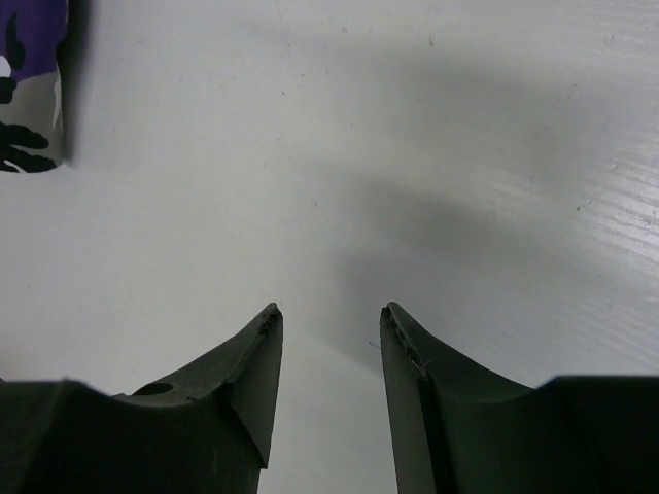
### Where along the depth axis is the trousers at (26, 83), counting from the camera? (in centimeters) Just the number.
26.1

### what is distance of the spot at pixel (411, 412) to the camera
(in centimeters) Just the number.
8.9

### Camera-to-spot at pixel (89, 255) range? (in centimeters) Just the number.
31.9

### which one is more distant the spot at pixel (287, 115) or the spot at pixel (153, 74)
spot at pixel (153, 74)

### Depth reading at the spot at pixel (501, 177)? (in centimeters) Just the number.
16.3

